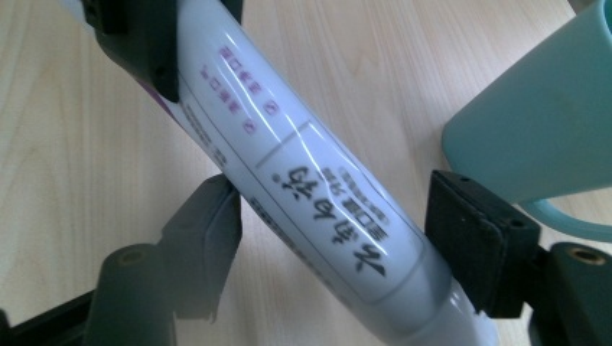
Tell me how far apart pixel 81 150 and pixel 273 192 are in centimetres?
10.5

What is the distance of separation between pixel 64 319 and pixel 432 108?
0.229m

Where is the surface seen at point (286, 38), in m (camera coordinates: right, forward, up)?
(-0.012, 0.202, 0.087)

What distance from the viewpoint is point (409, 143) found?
0.205 meters

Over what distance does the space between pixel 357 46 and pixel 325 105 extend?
6.3 cm

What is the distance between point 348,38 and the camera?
22.3cm

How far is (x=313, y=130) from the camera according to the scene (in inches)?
3.14

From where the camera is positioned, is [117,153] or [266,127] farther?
[117,153]

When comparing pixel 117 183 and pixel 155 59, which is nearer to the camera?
pixel 155 59

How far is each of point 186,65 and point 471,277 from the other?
0.287 feet

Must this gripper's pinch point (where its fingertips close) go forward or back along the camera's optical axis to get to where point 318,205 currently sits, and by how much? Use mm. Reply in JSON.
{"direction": "back", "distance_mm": 34}

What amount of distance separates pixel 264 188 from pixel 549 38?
6.68 inches

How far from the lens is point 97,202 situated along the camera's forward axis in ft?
0.426

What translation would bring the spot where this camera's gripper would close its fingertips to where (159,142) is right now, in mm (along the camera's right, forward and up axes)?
(-78, 36, 21)

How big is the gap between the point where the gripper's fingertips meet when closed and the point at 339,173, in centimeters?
3.4

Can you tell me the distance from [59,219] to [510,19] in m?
0.411

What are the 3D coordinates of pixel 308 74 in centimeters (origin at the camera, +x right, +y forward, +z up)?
(0.2, 19.7, 6.2)

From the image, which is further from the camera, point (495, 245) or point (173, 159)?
point (173, 159)

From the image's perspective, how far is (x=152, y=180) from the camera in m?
0.141

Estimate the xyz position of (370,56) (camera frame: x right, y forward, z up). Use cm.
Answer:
(4.6, 22.4, 8.3)

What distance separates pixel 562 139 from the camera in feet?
0.479

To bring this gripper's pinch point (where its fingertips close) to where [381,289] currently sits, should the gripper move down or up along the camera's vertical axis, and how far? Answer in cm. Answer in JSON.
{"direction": "down", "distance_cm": 2.4}

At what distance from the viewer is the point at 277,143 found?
0.255ft

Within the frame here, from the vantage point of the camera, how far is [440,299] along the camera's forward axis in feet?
0.240

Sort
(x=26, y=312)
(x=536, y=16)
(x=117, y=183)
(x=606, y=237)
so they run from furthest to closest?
(x=536, y=16)
(x=606, y=237)
(x=117, y=183)
(x=26, y=312)

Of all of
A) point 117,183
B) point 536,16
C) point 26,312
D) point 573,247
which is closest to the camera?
point 573,247

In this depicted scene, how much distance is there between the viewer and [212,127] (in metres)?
0.082
